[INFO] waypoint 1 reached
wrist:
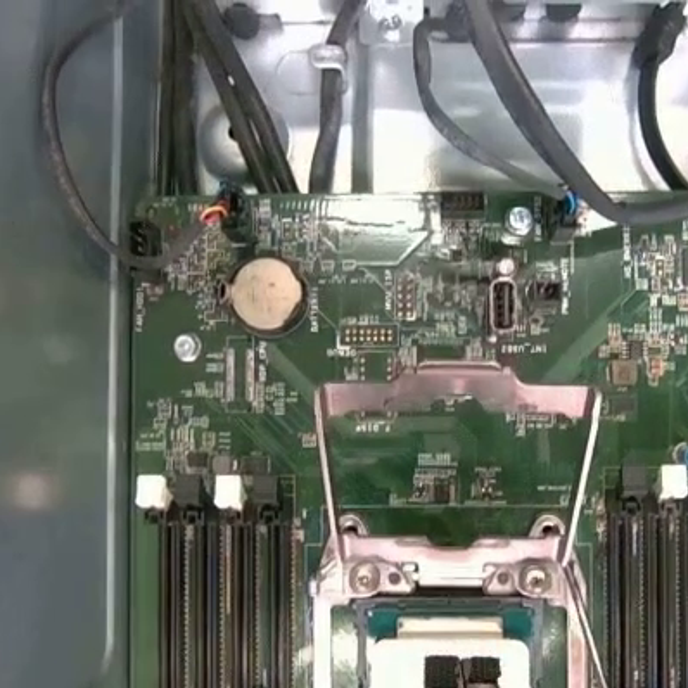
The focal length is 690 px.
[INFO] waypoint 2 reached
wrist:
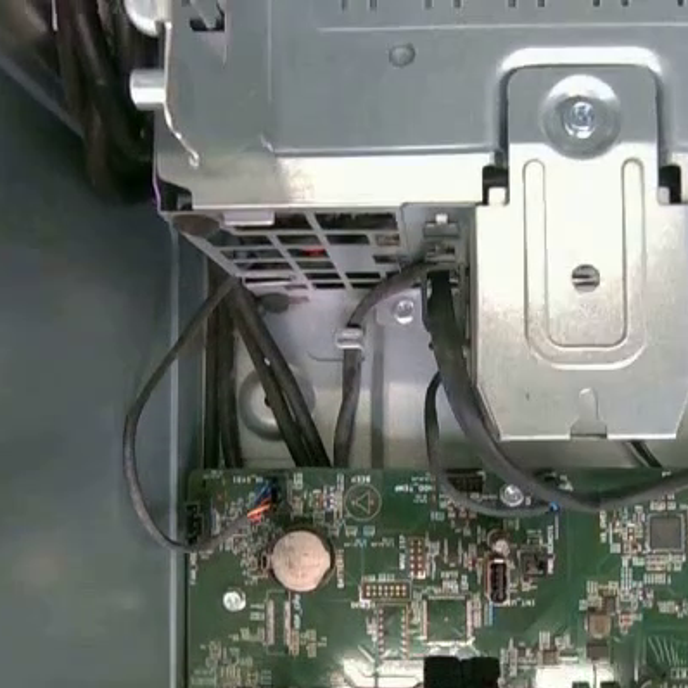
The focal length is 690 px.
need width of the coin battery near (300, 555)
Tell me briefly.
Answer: Looks like 0.021 m.
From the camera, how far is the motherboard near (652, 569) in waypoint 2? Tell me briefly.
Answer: Depth: 0.231 m.
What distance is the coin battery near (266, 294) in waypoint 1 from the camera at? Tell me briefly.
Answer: Around 0.189 m.
